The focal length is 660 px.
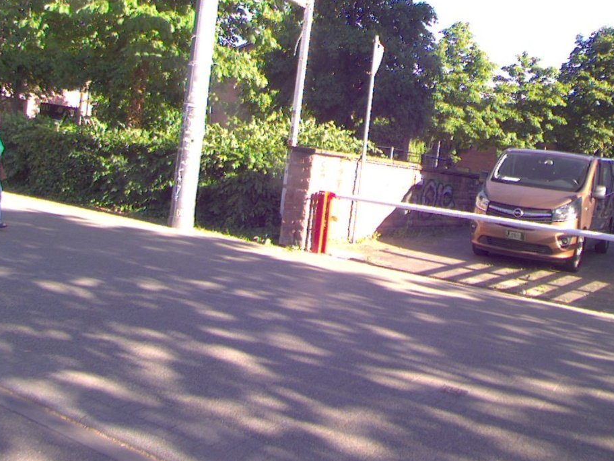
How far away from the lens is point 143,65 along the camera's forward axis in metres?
14.6

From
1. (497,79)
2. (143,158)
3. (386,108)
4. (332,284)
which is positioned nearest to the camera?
(332,284)

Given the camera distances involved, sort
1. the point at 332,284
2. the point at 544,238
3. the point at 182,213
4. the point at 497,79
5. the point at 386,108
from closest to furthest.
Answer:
1. the point at 332,284
2. the point at 544,238
3. the point at 182,213
4. the point at 386,108
5. the point at 497,79

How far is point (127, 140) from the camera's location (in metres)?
13.4

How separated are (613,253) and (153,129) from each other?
10.4m

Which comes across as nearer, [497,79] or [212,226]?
[212,226]

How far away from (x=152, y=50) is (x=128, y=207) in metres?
2.96

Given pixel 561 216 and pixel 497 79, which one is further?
pixel 497 79

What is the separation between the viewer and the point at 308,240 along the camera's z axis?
10700mm

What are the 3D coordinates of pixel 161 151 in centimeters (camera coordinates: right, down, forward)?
(-276, -148, 1298)

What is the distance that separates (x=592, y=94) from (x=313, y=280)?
29290 mm

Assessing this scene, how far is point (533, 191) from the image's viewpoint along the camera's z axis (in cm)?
1094

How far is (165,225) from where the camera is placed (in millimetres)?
12023

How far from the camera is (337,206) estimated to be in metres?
11.3

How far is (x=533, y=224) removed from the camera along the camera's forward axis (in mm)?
8808

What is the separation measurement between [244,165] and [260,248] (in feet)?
6.47

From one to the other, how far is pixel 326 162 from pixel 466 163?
3356 cm

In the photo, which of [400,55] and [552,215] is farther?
[400,55]

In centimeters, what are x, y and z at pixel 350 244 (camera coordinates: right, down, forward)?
(76, 23, 1149)

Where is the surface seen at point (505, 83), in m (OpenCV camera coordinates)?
(10.90, -7.75, 35.19)

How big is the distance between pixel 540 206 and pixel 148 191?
7261 mm

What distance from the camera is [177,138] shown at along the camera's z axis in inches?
520

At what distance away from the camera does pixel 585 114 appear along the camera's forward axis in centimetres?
3457
